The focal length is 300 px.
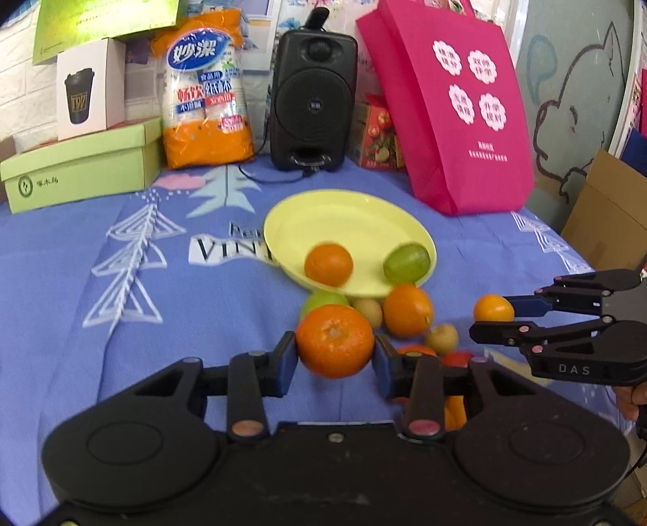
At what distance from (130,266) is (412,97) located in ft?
1.384

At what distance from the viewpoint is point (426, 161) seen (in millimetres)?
401

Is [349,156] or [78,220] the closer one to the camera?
[78,220]

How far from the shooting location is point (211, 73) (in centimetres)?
36.1

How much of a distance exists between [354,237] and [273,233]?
0.092 metres

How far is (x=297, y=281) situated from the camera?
255mm

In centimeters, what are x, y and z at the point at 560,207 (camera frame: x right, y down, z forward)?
(92.1, -24.3, 96.4)

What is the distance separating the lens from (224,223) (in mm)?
311

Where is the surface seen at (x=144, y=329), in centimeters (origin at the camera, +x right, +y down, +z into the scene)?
(-14.2, 4.7, 19.1)

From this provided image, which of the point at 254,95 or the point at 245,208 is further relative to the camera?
the point at 254,95

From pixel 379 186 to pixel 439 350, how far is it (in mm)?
301

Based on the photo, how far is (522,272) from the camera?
0.344 m

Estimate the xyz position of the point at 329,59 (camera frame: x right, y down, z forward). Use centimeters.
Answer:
(-0.8, -30.5, 36.8)

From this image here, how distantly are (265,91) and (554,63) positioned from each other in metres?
0.823

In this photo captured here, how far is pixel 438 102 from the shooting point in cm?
38.7

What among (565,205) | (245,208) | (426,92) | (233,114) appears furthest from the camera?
(565,205)

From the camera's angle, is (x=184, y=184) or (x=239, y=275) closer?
(x=239, y=275)

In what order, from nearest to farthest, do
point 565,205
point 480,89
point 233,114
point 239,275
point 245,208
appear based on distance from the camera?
point 239,275
point 245,208
point 233,114
point 480,89
point 565,205

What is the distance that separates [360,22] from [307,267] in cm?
48.2

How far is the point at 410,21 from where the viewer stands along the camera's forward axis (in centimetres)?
36.9

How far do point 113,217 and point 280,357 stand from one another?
319 mm

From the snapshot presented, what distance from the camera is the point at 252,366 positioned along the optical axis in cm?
9.4

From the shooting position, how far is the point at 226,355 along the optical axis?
0.192 metres
